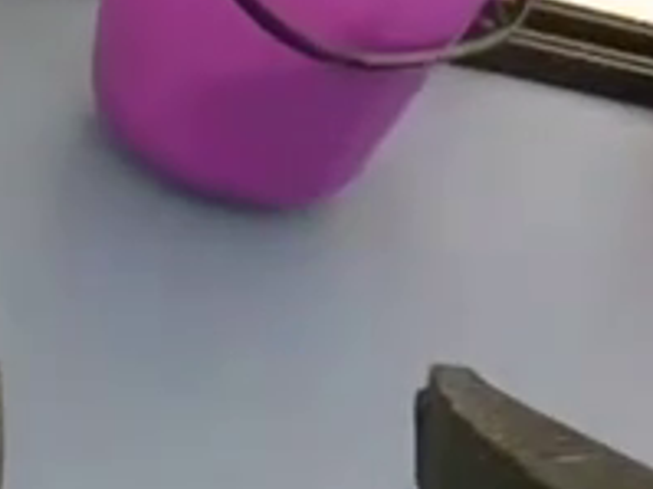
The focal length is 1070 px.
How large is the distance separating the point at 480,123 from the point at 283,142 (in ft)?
0.608

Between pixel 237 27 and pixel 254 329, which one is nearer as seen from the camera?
pixel 237 27

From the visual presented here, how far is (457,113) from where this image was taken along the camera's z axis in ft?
1.763

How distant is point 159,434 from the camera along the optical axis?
31.1 cm

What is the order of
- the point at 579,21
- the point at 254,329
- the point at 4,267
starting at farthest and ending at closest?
the point at 579,21 → the point at 254,329 → the point at 4,267

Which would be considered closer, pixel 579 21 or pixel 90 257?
pixel 90 257

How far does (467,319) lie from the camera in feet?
1.357

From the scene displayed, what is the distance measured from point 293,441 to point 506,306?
0.425 ft

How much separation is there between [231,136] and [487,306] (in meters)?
0.122

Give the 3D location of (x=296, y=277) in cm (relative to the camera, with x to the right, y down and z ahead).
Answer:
(-1.3, 1.2, 39.3)

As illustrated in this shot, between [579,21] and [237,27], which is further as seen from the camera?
[579,21]

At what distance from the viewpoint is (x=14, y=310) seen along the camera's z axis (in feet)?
1.065

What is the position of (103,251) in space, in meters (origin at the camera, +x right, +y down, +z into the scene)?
(-0.078, 0.002, 0.363)

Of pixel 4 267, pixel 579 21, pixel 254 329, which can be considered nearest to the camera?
pixel 4 267

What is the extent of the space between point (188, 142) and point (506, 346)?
139mm

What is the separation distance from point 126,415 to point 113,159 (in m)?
0.126

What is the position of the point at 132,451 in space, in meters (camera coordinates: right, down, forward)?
(-0.056, 0.060, 0.303)

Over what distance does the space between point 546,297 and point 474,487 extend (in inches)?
14.08

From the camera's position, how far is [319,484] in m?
0.323

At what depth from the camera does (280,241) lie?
1.329ft

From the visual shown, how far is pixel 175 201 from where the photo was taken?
0.400 m

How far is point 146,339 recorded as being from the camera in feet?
1.109

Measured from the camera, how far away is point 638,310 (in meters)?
0.462
